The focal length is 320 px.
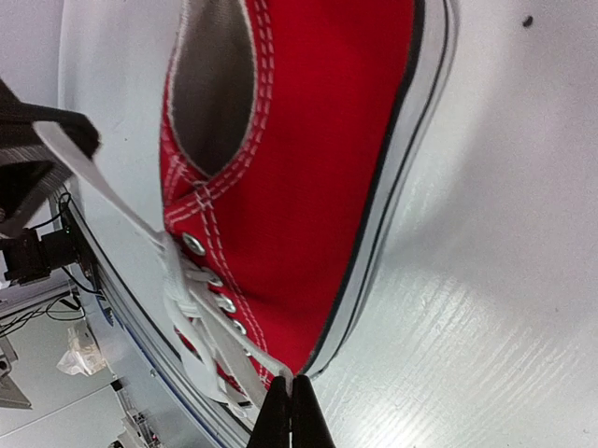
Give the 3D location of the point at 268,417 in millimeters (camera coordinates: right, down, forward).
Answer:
(-6, 48, 69)

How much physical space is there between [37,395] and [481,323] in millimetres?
1921

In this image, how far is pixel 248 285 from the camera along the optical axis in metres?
0.10

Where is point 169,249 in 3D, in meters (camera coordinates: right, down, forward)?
(-0.040, 0.008, 0.100)

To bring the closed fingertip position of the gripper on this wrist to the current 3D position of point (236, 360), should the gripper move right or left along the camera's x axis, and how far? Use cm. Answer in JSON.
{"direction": "left", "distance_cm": 2.6}

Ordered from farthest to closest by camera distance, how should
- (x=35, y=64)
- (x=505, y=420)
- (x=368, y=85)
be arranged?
(x=35, y=64)
(x=505, y=420)
(x=368, y=85)

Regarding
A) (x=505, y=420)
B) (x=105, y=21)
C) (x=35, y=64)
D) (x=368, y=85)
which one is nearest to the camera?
(x=368, y=85)

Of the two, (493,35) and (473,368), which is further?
(473,368)

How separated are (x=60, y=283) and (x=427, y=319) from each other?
0.85m

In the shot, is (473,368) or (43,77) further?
(43,77)

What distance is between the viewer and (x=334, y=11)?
0.199 feet

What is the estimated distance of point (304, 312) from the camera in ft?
0.35

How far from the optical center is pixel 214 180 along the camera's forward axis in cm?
9.0

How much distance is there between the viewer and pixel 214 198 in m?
0.09

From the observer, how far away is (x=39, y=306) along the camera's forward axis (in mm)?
617

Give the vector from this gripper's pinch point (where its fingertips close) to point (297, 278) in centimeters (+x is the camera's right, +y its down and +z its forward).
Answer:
(-0.1, -3.5, 0.4)

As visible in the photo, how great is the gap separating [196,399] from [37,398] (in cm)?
164.1

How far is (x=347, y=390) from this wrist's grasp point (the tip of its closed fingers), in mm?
80

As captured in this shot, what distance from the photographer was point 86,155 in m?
0.10

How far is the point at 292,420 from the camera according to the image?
7.0 centimetres

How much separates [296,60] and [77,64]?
1.463ft

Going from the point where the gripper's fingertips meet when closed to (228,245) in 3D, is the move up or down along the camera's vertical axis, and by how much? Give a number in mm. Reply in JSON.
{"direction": "up", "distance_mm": 45}

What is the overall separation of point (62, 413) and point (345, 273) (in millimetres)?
1985

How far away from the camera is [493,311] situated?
0.10m

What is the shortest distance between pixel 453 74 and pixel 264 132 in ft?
0.21

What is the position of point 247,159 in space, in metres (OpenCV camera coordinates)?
(-0.012, -0.018, 0.086)

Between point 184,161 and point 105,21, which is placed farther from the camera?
point 105,21
